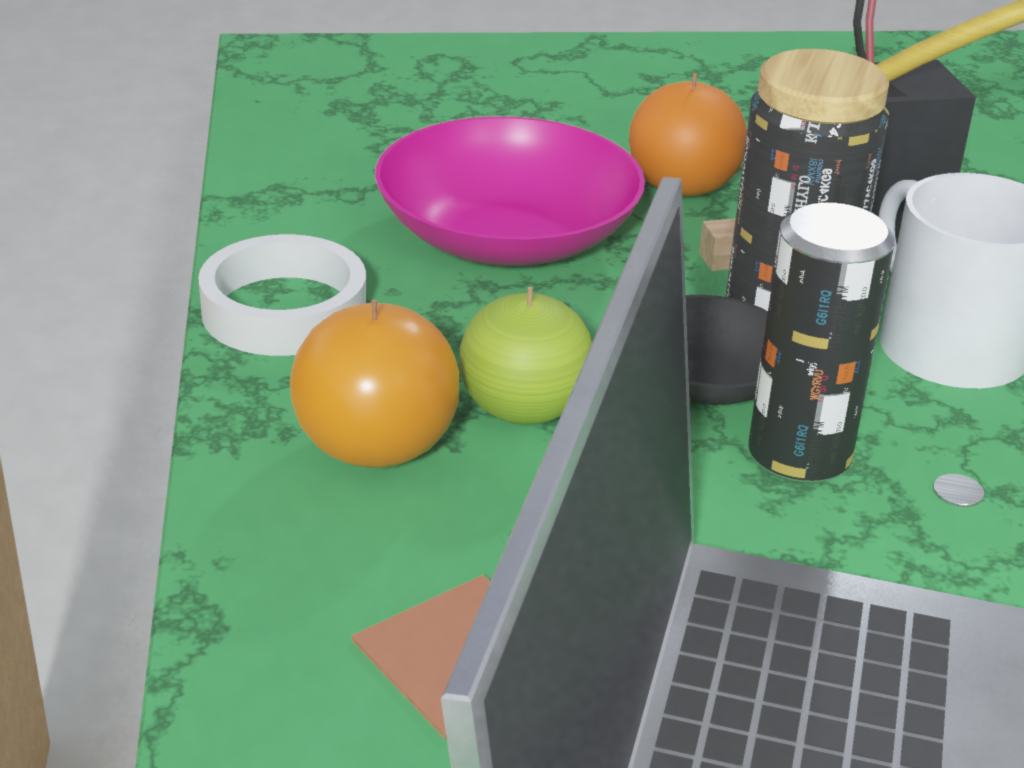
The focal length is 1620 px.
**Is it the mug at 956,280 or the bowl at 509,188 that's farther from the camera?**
bowl

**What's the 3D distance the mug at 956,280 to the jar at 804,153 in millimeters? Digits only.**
105

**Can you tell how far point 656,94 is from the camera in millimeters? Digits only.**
1037

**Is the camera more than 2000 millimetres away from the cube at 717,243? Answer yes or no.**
No

